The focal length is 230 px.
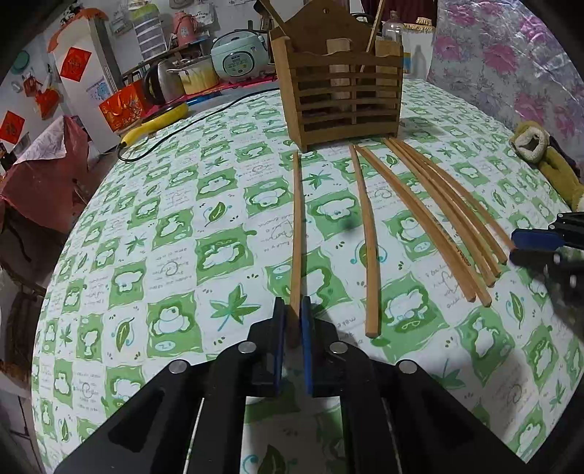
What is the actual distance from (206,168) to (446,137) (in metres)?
0.345

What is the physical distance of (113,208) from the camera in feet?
0.774

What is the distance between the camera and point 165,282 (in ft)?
0.483

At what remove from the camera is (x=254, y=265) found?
0.149 m

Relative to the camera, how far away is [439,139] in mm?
246

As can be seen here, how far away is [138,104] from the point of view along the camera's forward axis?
117.7 cm

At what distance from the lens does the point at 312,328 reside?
0.300ft

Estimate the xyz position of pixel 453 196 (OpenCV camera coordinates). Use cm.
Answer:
(15.2, -4.9, 17.0)

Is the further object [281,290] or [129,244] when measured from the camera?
[129,244]

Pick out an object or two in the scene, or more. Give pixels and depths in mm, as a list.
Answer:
- slatted wooden utensil holder (343, 95): 204 mm
- bench (153, 233): 184 mm

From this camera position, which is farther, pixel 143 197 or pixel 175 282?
pixel 143 197

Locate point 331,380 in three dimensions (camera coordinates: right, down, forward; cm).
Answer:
(1.3, 4.5, 6.7)

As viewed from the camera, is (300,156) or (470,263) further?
(300,156)

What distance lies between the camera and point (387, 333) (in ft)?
0.364

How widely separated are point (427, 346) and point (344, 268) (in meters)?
0.072

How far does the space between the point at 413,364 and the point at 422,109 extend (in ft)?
1.536

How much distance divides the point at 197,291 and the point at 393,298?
0.415 ft

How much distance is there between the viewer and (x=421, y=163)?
8.17 inches
